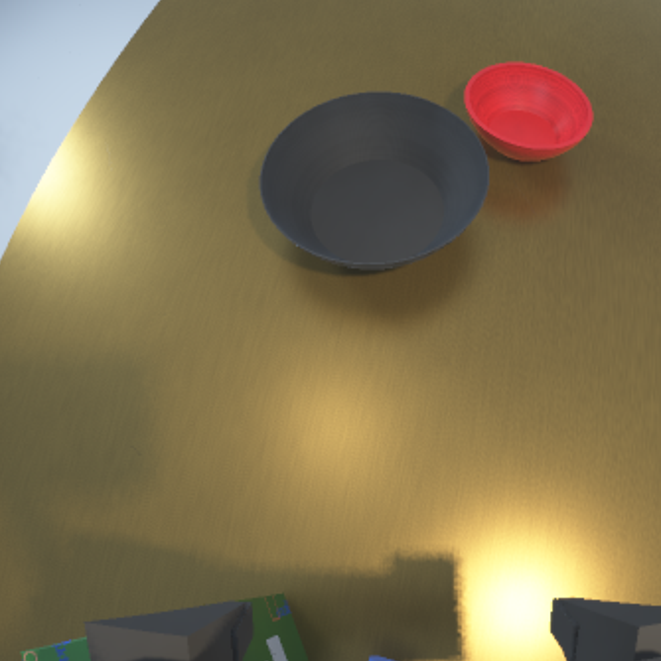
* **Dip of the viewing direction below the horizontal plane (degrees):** 64
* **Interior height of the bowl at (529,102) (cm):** 3.2
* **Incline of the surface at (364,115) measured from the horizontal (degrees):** 62
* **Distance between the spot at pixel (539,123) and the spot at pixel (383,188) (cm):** 13.6
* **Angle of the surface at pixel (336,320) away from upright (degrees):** 90
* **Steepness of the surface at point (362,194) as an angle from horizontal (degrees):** 0
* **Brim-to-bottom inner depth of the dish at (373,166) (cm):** 4.4
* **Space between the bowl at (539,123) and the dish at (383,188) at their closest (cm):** 1.3
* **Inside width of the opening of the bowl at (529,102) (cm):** 8.6
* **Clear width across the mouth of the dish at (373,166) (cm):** 14.1
